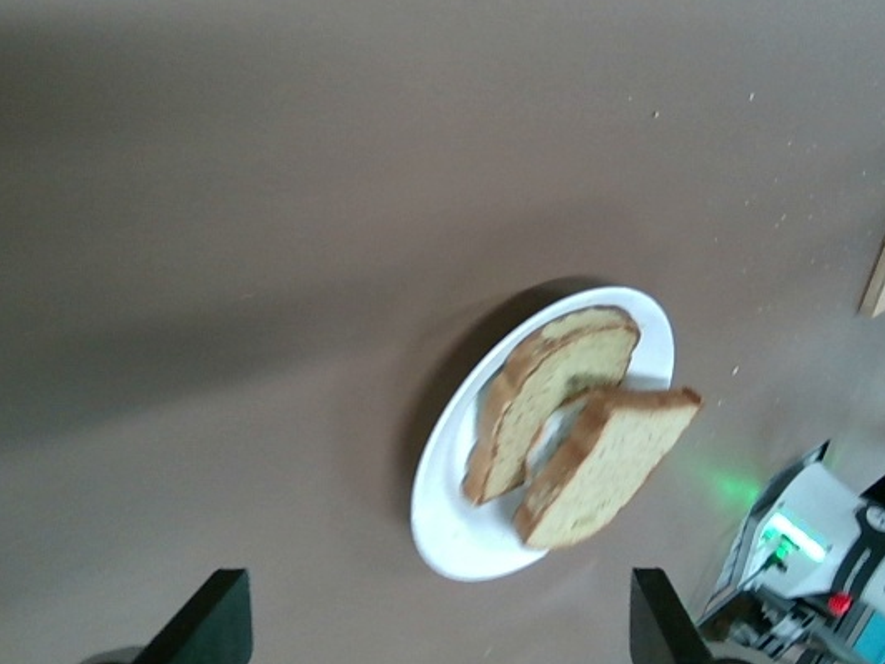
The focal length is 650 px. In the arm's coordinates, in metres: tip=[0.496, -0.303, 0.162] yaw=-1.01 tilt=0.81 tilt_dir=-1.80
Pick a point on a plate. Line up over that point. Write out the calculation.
Plate: at (464, 540)
Going straight down, the gripper lands at: (223, 305)
Offset right in the picture ≈ 0.102 m
Offset up in the picture ≈ -0.220 m
Picture right, in the arm's axes = (cos(yaw), sin(yaw)) = (cos(-1.01), sin(-1.01)) = (0.532, -0.847)
Picture up, in the arm's axes = (-sin(yaw), cos(yaw)) = (0.847, 0.532)
Move = offset right × picture right + offset up × picture up = 0.102 × (0.532, -0.847) + (-0.220) × (0.847, 0.532) = (-0.132, -0.203) m
Goal = tip + move = (0.496, -0.303) + (-0.132, -0.203) = (0.364, -0.506) m
Length of the move = √((-0.132)² + (-0.203)²) = 0.242 m
Already lined up (within 0.02 m)? 0.242 ≥ 0.02, so no
